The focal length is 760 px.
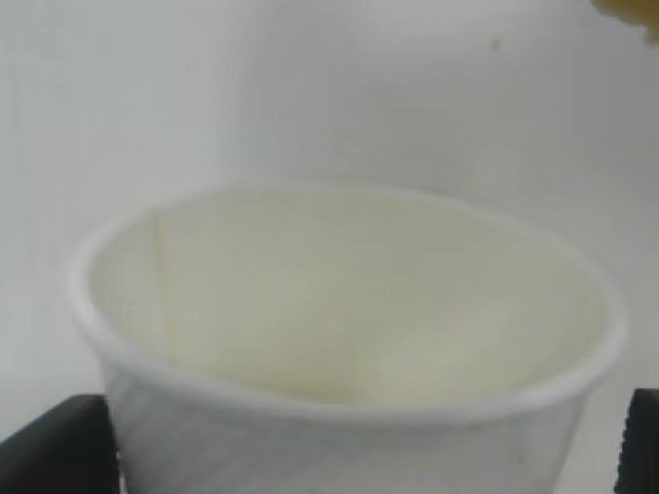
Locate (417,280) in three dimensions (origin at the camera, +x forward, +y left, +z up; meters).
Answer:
(0.151, -0.017, -0.007)

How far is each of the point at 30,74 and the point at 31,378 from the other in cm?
7.1

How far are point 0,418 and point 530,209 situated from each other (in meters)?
0.135

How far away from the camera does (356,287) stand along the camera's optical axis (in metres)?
0.153

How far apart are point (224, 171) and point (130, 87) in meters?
0.026

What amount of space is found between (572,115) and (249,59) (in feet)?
0.216

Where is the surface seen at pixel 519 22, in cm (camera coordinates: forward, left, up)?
(14.6, -3.7, 4.3)

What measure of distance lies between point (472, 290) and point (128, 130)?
0.080m

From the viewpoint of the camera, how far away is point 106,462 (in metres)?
0.111

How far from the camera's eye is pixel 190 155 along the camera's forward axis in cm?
16.4

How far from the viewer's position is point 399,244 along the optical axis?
0.493 feet

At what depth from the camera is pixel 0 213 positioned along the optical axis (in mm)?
175

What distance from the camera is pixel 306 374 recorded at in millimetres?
154

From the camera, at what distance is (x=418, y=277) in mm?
151

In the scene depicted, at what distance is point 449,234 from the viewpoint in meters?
0.149

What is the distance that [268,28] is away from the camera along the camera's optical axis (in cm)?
15.5

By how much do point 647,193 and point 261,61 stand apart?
83mm

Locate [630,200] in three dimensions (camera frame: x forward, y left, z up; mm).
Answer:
(152, -61, 9)
